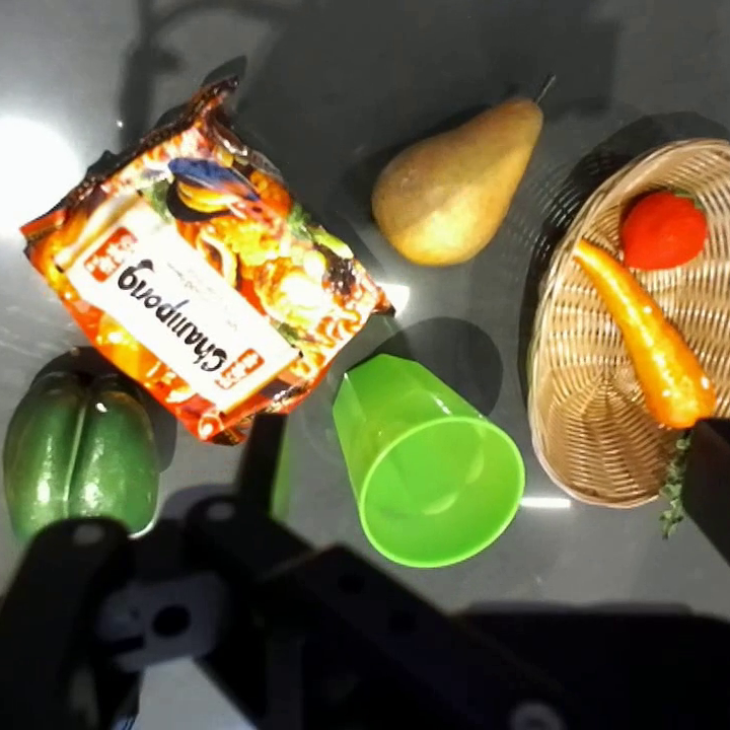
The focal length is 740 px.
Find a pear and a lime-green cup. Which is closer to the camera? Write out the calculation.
Pear: pixel (446, 184), depth ≈ 36.2 cm
Lime-green cup: pixel (432, 459), depth ≈ 42.5 cm
Compare the depths: 36.2 < 42.5
Answer: pear
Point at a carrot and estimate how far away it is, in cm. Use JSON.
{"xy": [666, 366], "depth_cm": 44.8}
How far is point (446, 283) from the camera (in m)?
0.447
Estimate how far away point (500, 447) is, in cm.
37.5
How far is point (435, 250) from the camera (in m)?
0.376
